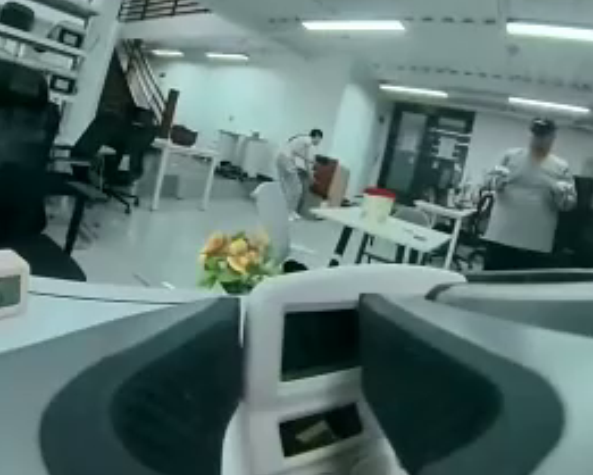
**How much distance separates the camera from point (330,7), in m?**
Somewhere near 3.647 metres.

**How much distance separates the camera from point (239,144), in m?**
Somewhere near 4.959 metres.

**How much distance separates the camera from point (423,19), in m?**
Somewhere near 3.335 metres.

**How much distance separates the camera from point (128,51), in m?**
Somewhere near 5.113 metres.

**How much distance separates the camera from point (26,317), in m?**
Somewhere near 0.409 metres.

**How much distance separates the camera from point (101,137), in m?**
Somewhere near 2.255 metres.

